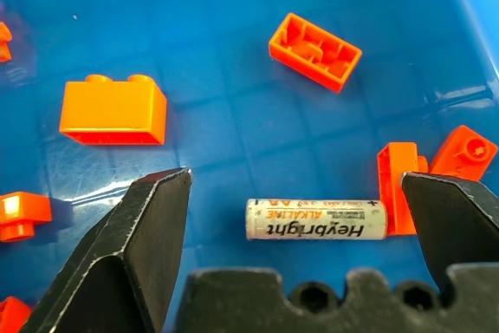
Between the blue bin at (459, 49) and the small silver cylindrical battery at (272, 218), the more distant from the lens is the blue bin.
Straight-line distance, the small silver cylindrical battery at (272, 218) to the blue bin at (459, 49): 10.3 cm.
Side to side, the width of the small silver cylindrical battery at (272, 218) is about 1.3 cm.
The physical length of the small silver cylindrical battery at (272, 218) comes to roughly 4.7 cm.
